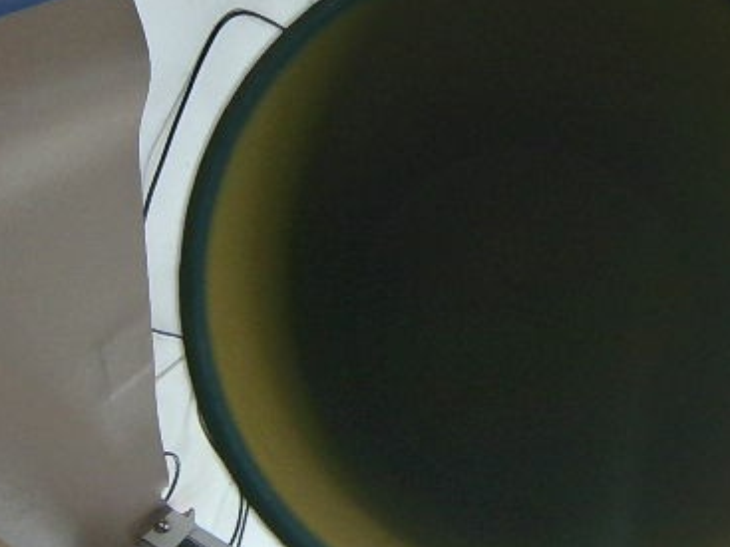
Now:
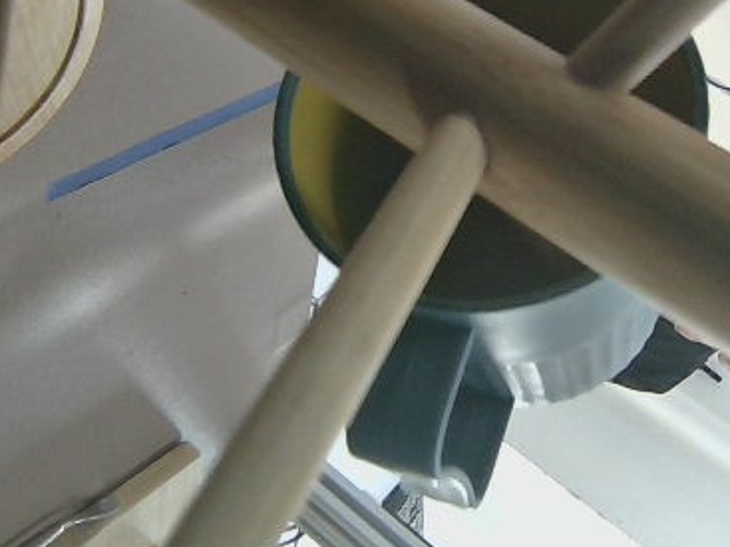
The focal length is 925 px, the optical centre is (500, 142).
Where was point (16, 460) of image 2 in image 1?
out of view
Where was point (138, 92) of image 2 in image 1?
out of view
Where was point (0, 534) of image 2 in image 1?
out of view
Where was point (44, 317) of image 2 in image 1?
out of view
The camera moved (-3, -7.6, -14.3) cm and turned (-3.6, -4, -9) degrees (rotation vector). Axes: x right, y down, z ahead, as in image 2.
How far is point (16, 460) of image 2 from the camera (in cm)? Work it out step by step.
Match in image 1: out of view, so can't triangulate
Depth by eye ≈ 48.2 cm
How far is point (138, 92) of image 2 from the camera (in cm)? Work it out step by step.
Match in image 1: out of view, so can't triangulate
Depth by eye ≈ 41.8 cm
